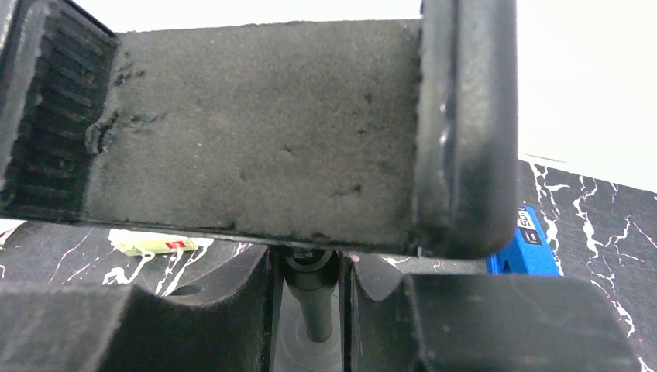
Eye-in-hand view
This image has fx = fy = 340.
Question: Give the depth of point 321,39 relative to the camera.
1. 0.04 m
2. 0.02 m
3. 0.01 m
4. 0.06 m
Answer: 4.

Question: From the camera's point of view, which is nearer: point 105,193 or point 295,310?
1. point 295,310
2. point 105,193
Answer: 2.

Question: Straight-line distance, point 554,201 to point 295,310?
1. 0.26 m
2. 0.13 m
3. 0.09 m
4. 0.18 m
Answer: 1.

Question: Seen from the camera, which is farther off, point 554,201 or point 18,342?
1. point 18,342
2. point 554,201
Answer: 2.

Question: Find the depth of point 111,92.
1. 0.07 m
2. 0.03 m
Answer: 1.

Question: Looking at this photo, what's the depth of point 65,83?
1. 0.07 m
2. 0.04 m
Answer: 1.

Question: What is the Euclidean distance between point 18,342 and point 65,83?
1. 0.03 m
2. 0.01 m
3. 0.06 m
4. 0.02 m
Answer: 3.

